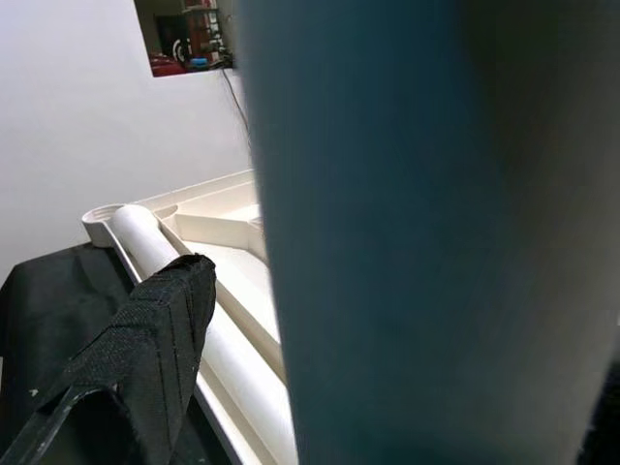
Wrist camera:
Which is further off, the point at (178, 358) or the point at (150, 219)? Tell me briefly. Answer: The point at (150, 219) is farther.
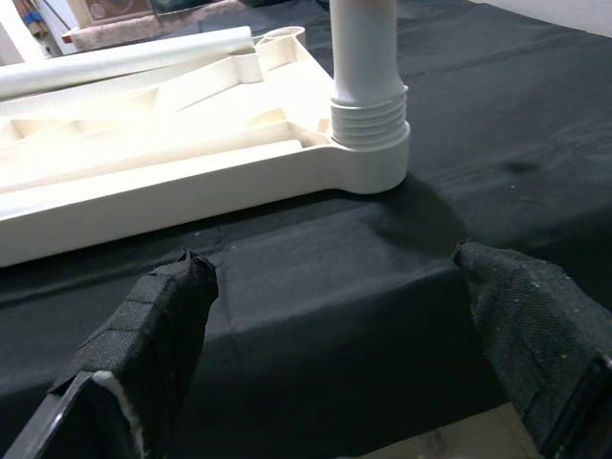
Which is further off, the point at (564, 373) or the point at (270, 406)? Tell me briefly. Answer: The point at (270, 406) is farther.
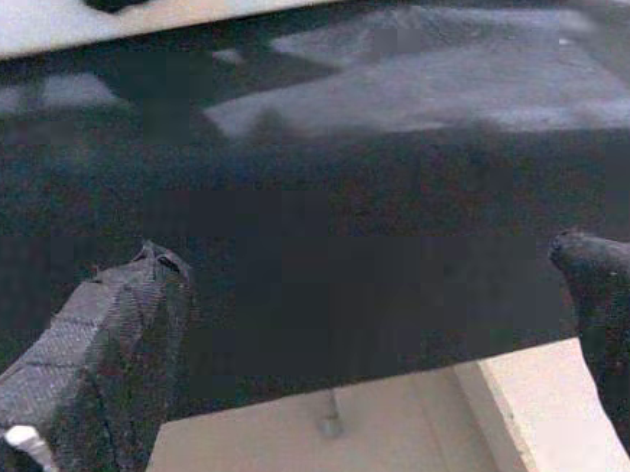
Which is further off, the point at (425, 42) or the point at (217, 101)? Tell me briefly. Answer: The point at (425, 42) is farther.
